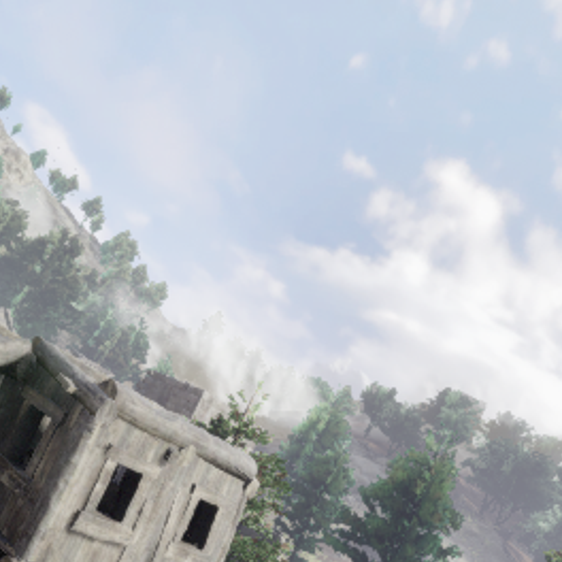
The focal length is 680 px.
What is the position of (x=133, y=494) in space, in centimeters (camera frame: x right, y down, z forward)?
(-258, 373, 1132)

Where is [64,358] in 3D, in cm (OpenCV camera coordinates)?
(-385, 142, 1159)

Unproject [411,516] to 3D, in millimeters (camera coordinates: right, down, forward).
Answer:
(5544, 10424, 30083)

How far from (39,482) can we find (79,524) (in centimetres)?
94

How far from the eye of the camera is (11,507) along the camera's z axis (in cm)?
1039

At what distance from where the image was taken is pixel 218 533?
1322cm

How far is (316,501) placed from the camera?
3837cm

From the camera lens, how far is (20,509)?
10270mm

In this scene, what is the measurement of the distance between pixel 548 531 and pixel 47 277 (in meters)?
61.9

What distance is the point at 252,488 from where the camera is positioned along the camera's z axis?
45.3 ft

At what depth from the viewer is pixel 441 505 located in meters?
28.6

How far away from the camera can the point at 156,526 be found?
467 inches

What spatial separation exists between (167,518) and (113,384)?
2.98 metres

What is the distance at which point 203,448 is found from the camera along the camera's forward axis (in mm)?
12474

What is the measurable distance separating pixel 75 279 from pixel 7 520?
58533 millimetres

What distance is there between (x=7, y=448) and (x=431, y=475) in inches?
919

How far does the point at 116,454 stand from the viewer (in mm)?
10829

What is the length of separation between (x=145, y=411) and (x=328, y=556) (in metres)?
45.2
